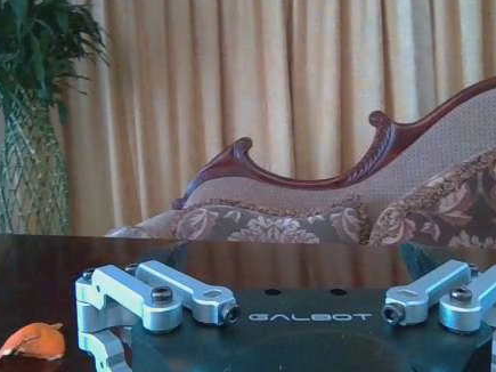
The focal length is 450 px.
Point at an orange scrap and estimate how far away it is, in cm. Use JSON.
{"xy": [29, 342], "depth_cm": 34.4}
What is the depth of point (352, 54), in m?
2.252
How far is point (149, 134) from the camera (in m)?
2.600
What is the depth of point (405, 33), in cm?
211.8
